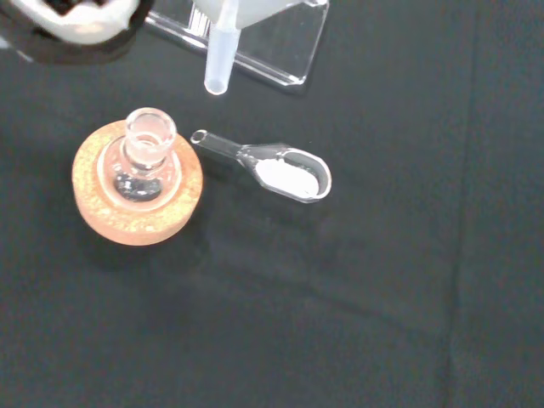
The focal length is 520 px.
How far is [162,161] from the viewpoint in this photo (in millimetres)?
298

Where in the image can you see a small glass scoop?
(270, 167)

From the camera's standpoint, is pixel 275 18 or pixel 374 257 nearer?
pixel 374 257

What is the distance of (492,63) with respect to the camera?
1.672 ft

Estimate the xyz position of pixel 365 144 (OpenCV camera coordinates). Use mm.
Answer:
(76, -50, 430)

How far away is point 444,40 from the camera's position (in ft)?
1.639

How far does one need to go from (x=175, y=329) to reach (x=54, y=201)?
0.113 m

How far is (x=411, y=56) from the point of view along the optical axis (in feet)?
1.573

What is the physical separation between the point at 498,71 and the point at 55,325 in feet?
1.466

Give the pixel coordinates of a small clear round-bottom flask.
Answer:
(147, 152)

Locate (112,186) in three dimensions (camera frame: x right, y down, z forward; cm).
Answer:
(-9.9, -1.1, 31.9)

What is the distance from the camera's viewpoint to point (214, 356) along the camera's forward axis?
33.5 cm

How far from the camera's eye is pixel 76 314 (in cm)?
31.8

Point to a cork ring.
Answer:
(102, 205)

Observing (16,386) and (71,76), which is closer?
(16,386)

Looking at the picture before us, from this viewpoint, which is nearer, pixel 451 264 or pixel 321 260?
pixel 321 260

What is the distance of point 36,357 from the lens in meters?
0.304

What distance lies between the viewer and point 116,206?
0.319 m

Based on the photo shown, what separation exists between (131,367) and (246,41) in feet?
0.871

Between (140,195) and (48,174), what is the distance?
6.9 cm
